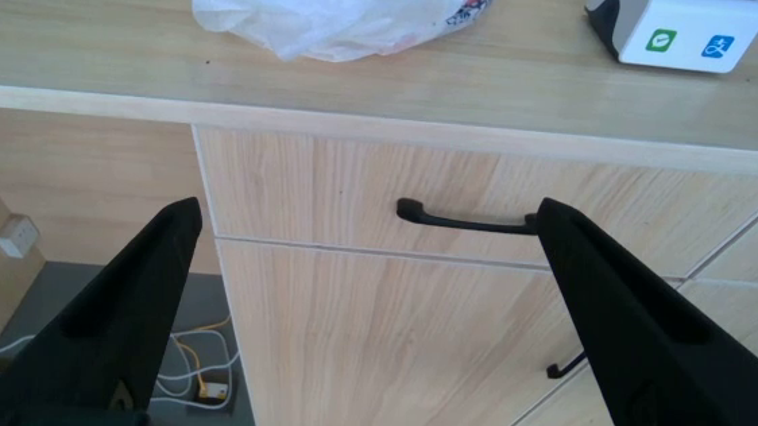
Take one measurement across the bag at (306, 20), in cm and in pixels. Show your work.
Real span ≈ 20.7 cm
Edge pixels: (196, 20), (474, 20)
Span in the image = 474 - 196 = 278 px
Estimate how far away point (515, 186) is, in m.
0.333
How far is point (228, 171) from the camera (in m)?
0.351
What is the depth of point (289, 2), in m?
0.281
